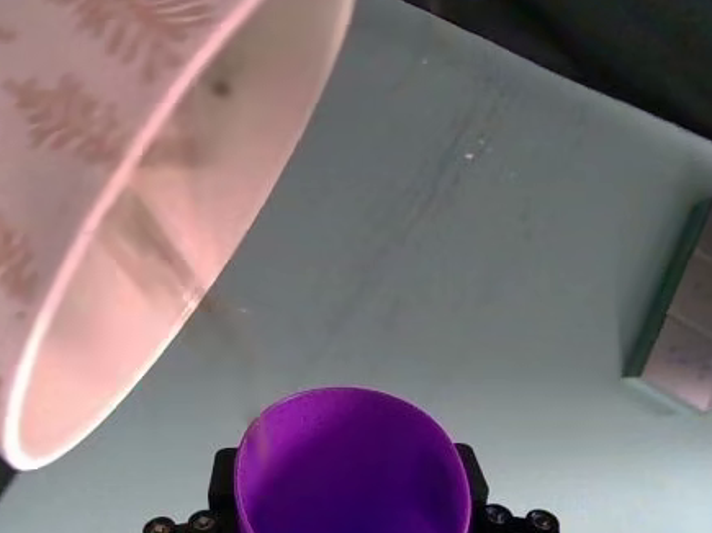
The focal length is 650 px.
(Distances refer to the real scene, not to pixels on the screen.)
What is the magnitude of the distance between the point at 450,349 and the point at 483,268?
10.8 centimetres

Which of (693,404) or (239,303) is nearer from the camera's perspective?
(239,303)

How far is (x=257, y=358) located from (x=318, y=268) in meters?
0.128

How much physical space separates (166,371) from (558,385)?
1.514 ft

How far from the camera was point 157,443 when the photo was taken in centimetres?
70.6

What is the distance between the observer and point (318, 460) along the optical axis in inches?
6.49

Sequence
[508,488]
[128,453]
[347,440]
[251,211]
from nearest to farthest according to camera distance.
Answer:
[347,440]
[251,211]
[128,453]
[508,488]

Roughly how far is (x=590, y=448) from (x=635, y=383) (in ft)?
0.320

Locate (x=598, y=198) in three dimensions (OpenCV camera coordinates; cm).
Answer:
(31.1, -8.9, 85.7)

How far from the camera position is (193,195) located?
203 mm

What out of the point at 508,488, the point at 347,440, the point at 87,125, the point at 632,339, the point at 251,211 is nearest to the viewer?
the point at 87,125

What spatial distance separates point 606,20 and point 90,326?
0.778 m

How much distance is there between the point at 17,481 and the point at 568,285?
2.228 ft

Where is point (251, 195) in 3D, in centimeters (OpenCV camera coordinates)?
(-3.4, -2.3, 20.8)

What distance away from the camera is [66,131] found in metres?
0.084

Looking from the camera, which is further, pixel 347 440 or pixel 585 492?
pixel 585 492

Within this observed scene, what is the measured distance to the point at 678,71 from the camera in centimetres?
79.8

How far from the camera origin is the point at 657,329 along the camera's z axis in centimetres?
81.3

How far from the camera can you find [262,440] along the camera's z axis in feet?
0.509

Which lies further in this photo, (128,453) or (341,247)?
(341,247)

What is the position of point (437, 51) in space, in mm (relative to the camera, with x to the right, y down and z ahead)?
(109, -289, 864)

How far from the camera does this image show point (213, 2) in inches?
3.44

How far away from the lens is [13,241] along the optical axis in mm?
86
